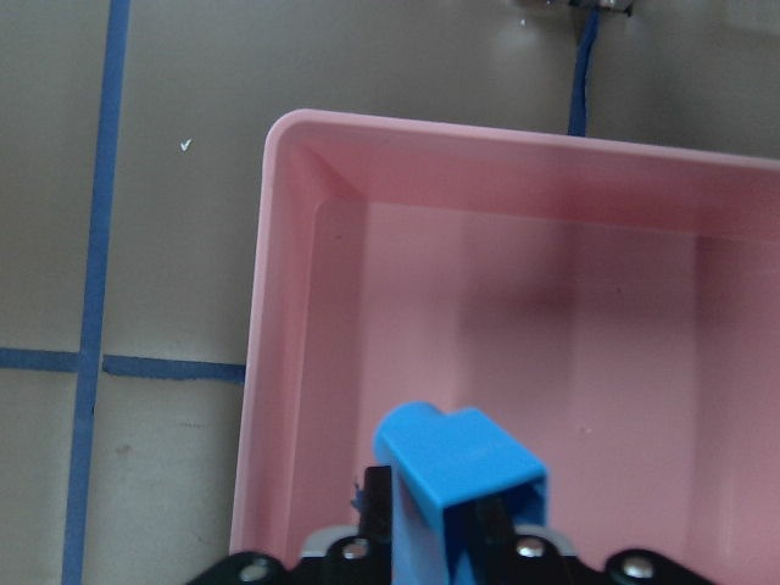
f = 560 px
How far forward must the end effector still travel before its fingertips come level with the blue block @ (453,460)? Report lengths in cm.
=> ~1.1 cm
